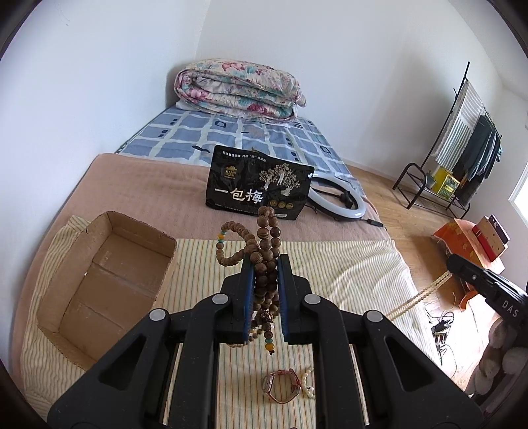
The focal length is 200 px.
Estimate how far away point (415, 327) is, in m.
0.34
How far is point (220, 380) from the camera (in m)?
0.21
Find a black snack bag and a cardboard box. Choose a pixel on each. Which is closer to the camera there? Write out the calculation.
Black snack bag: at (246, 181), depth ≈ 44.8 cm
Cardboard box: at (116, 271), depth ≈ 27.1 cm
Comparison: 27.1 < 44.8
Closer to the camera: cardboard box
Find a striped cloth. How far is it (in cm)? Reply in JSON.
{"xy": [362, 276], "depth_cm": 43.2}
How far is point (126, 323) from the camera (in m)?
0.22
